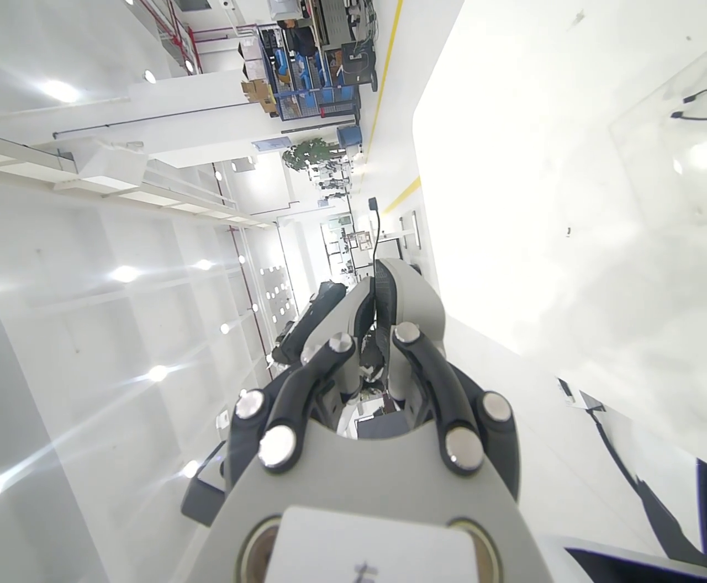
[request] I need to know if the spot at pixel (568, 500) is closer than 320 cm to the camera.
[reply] Yes.
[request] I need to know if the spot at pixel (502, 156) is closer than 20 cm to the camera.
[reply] No.
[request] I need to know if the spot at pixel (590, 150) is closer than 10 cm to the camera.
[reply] No.
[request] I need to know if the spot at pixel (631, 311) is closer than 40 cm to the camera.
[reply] Yes.
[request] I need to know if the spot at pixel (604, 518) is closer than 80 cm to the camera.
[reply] No.
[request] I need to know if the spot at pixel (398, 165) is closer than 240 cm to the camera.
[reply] No.
